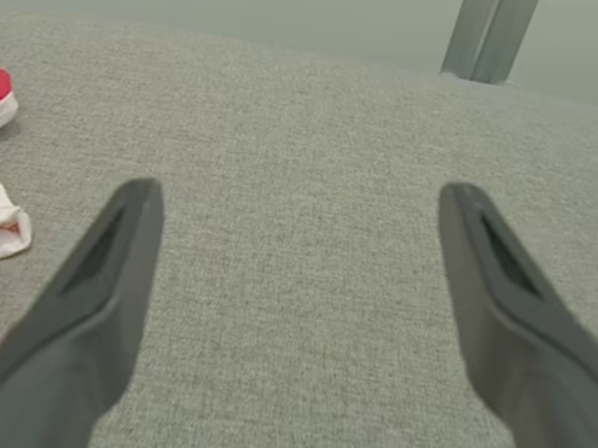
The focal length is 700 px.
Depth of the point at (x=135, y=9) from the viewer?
71.3 cm
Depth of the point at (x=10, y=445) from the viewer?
6.7 cm
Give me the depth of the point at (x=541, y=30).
72.4 cm
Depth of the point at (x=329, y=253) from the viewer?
27.2 cm
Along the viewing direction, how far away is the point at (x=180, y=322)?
23.5 cm
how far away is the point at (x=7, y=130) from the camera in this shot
30.3 cm
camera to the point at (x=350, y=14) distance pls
71.5 cm
